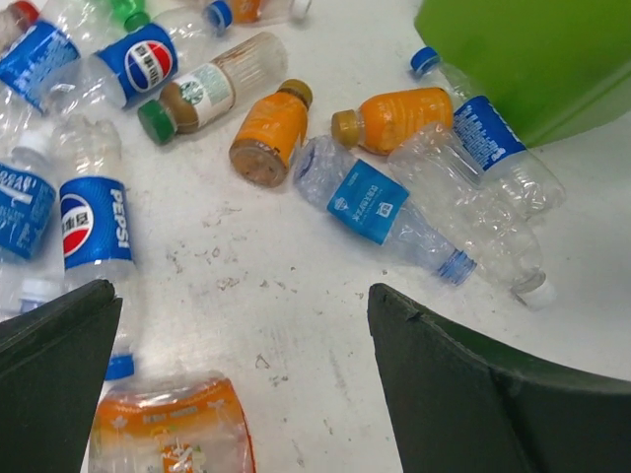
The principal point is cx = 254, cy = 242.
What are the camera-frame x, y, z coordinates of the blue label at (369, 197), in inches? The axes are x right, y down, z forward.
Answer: (4.4, -1.7, 16.6)
